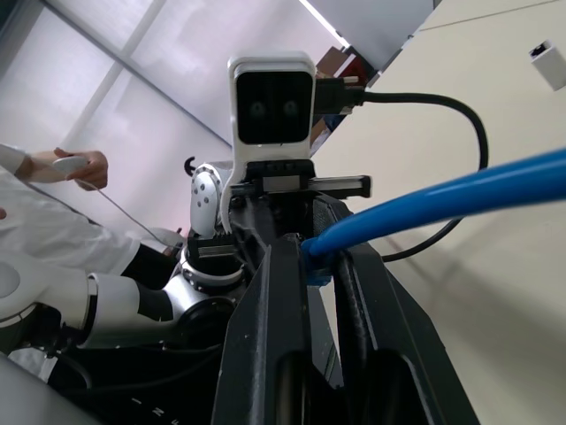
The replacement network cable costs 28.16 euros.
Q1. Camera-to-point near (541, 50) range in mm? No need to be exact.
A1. 259

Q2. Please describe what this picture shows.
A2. A black robotic gripper holds a cable above a pale tabletop, with a camera-like device and robot arm parts behind it and a partly visible person holding a white object at the left.

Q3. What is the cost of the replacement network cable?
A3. The replacement network cable costs 28.16 euros.

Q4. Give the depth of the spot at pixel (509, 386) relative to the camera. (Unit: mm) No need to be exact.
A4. 182

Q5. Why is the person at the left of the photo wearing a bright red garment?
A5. The garment worn by the person at the left is white, not bright red.

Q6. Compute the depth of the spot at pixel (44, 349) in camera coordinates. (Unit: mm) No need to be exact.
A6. 282

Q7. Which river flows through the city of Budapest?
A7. The Danube flows through Budapest.

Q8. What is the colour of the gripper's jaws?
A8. Black

